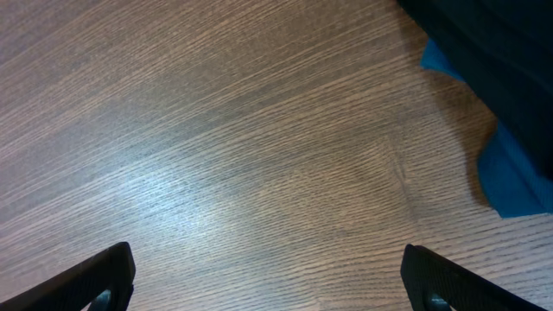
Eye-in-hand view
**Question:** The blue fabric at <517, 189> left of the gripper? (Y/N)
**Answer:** N

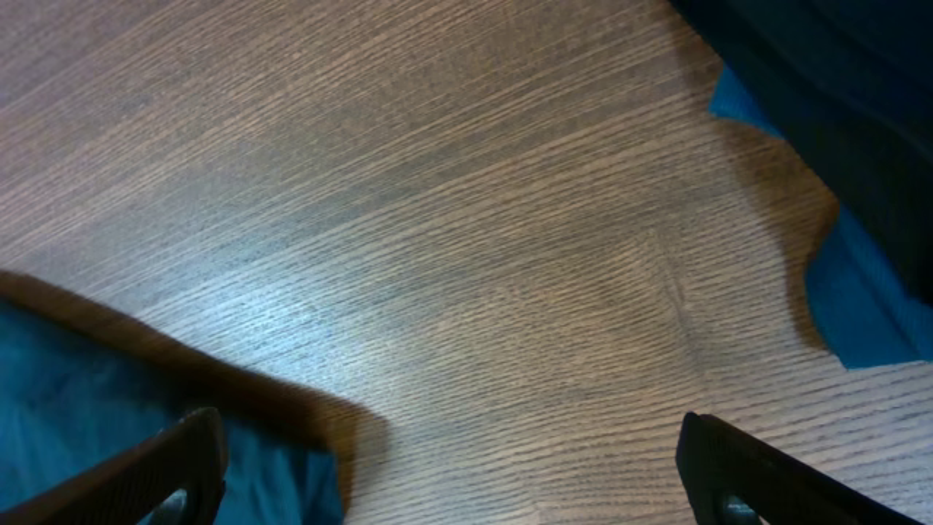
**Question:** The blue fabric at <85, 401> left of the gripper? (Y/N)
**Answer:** Y

